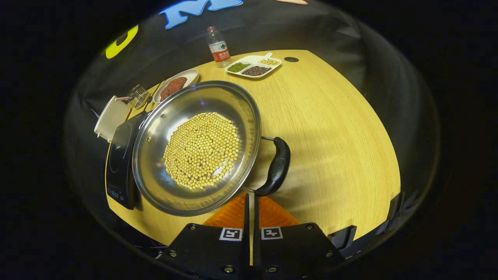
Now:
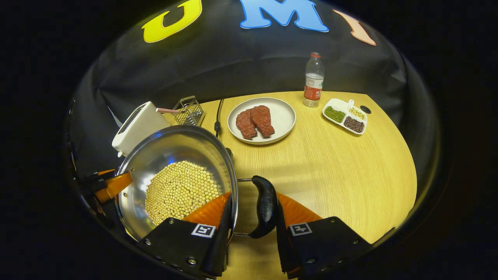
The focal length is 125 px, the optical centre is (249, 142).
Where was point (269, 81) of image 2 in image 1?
[194, 57]
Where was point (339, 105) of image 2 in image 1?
[252, 59]
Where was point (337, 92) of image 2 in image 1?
[264, 51]
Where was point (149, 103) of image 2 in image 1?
[114, 97]
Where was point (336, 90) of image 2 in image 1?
[263, 49]
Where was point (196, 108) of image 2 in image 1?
[144, 92]
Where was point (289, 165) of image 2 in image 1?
hidden
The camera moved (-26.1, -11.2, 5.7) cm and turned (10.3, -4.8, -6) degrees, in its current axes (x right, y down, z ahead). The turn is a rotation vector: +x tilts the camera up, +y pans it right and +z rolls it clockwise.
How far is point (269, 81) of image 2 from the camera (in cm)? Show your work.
In image 1: (194, 57)
Lens distortion: too large to triangulate
Estimated depth ≈ 45.4 cm
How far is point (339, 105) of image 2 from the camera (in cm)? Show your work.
In image 1: (252, 59)
Lens distortion: too large to triangulate
Estimated depth ≈ 35.2 cm
